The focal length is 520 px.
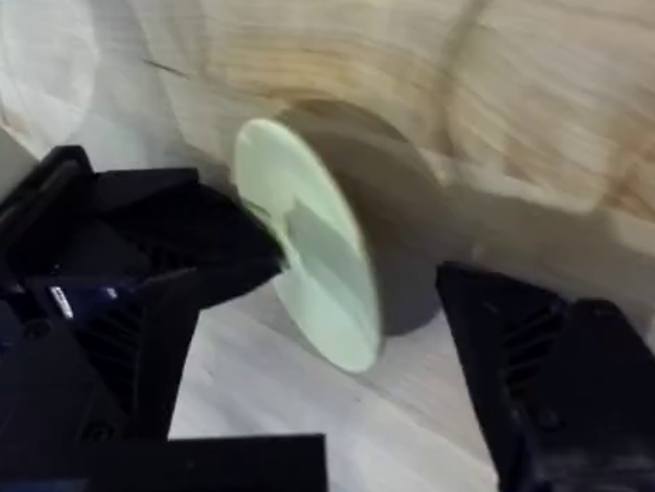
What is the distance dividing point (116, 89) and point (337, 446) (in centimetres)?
24.7

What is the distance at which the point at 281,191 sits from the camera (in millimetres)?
221

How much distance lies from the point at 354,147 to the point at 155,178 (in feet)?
0.36

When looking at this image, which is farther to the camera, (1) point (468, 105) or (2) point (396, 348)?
(2) point (396, 348)

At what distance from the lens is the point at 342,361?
23.3cm

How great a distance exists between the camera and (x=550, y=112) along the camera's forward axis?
161mm

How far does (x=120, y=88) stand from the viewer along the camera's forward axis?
11.60 inches

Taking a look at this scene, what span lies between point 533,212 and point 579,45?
5.4cm

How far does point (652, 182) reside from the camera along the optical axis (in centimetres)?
15.2

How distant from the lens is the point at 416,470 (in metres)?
0.27

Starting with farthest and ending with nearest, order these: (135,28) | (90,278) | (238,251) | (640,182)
(135,28) → (238,251) → (90,278) → (640,182)

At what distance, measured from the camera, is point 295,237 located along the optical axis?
23.2 cm

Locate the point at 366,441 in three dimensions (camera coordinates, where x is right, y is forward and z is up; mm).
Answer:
(22, 286, -108)

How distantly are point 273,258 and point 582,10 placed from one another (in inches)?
6.14

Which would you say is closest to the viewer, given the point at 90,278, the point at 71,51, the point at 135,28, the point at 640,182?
the point at 640,182

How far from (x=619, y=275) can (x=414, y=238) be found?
2.90 inches

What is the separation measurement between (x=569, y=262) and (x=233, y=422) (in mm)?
276

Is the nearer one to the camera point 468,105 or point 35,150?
point 468,105

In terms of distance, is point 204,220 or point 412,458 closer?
point 204,220

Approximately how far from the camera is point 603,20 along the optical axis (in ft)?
0.47

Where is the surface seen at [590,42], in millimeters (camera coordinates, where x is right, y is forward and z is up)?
(75, 147, 58)

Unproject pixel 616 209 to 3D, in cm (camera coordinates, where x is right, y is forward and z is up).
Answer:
(8.9, 16.1, 1.1)

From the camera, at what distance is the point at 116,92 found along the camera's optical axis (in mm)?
299
